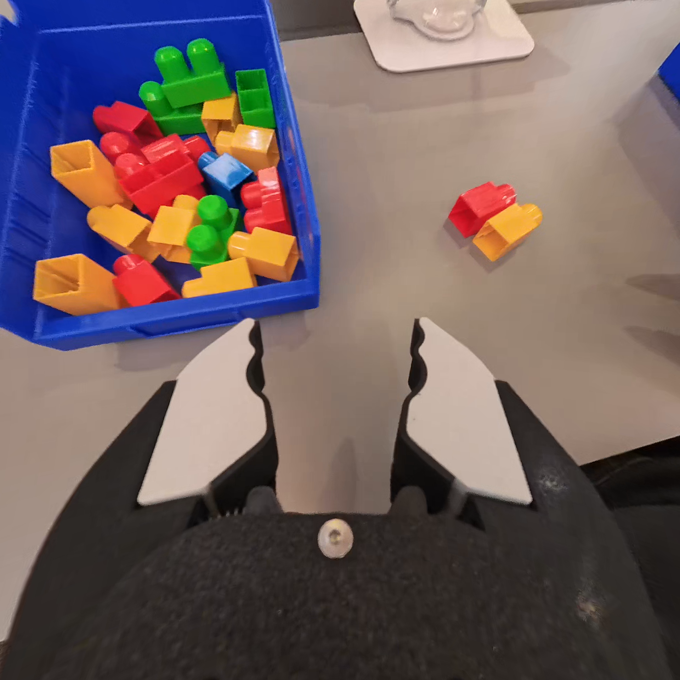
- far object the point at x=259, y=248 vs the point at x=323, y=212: point at x=323, y=212
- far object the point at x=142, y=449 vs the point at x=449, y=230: point at x=449, y=230
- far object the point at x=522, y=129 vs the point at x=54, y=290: point at x=522, y=129
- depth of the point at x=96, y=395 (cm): 24
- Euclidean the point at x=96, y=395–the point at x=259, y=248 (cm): 18
